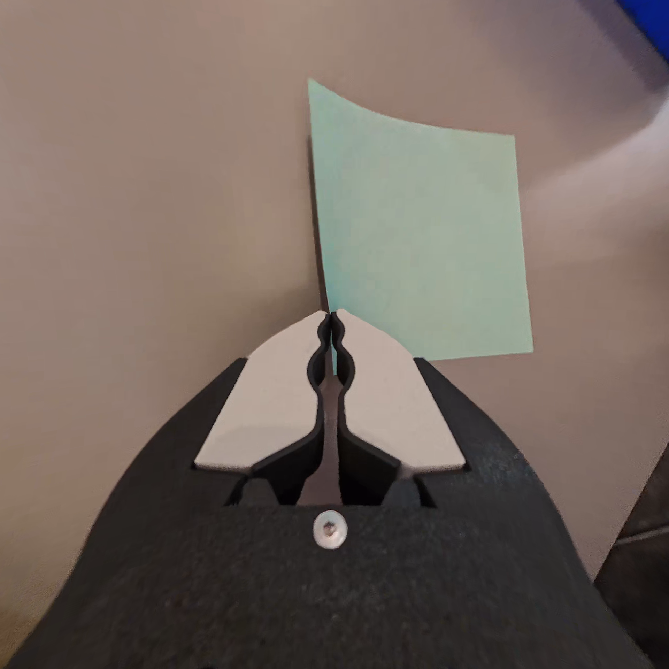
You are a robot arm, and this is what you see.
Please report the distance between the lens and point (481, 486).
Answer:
Point (481, 486) sits about 5.9 centimeters away.
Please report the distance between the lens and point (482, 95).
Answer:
Point (482, 95) sits about 19.6 centimeters away.
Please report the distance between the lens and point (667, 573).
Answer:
Point (667, 573) sits about 21.6 centimeters away.
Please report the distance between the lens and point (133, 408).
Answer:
Point (133, 408) sits about 14.6 centimeters away.
